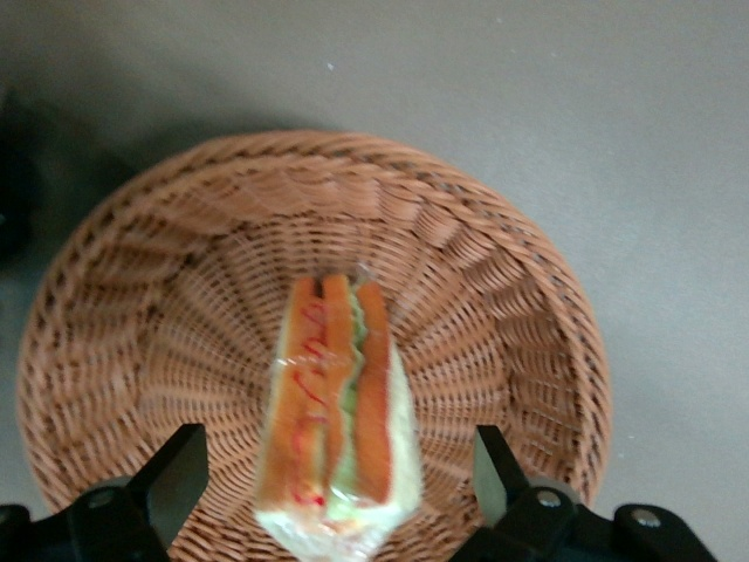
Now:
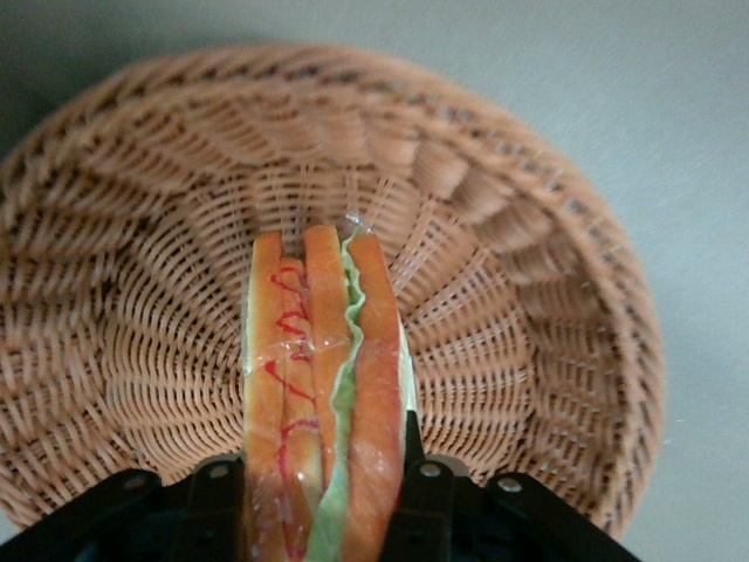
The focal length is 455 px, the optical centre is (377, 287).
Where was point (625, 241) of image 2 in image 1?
[579, 288]
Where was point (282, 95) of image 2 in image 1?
[321, 168]
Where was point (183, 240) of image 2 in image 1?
[221, 274]
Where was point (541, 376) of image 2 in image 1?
[515, 395]
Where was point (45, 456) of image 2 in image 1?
[85, 457]
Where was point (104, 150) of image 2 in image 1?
[176, 202]
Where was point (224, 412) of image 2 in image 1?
[245, 423]
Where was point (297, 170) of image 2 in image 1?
[321, 220]
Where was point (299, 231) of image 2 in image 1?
[319, 270]
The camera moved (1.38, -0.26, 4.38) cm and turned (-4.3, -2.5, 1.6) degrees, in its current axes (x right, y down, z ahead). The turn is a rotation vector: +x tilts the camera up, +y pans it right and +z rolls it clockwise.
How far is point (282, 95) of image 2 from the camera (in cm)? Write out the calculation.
In image 1: (321, 168)
Lens distortion: small
Without the rotation = (321, 168) rotated by (4.3, 2.5, -1.6) degrees = (336, 133)
Shift in x = 336 - 282 = 54 px
Pixels from centre = 336 - 377 = -41 px
Depth = (focal length * move right - pixels from centre * move ahead) / shift = (455 * 1.38 - (-41) * 4.38) / 54 = (627.9 - (-179.58)) / 54 = 807.48 / 54 = 15.0 cm
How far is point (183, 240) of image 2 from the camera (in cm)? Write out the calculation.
In image 1: (221, 274)
Lens distortion: small
Without the rotation = (221, 274) rotated by (4.3, 2.5, -1.6) degrees = (241, 244)
Shift in x = 241 - 183 = 58 px
Pixels from centre = 241 - 377 = -136 px
Depth = (focal length * move right - pixels from centre * move ahead) / shift = (455 * 1.38 - (-136) * 4.38) / 58 = (627.9 - (-595.68)) / 58 = 1223.58 / 58 = 21.1 cm
